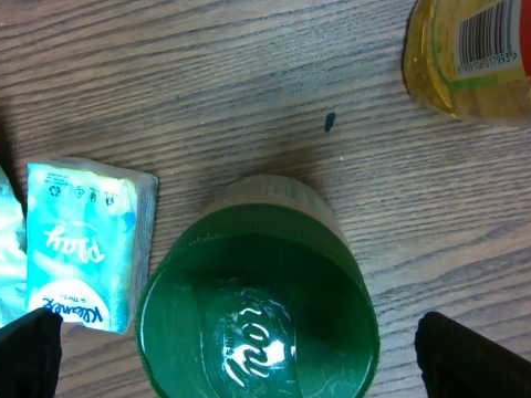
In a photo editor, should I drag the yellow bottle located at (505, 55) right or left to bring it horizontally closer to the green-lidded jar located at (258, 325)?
left

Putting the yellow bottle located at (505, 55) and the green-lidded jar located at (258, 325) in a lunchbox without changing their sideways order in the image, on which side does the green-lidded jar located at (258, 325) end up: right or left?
left

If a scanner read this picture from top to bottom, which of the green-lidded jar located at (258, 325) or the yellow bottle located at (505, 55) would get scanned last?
the green-lidded jar

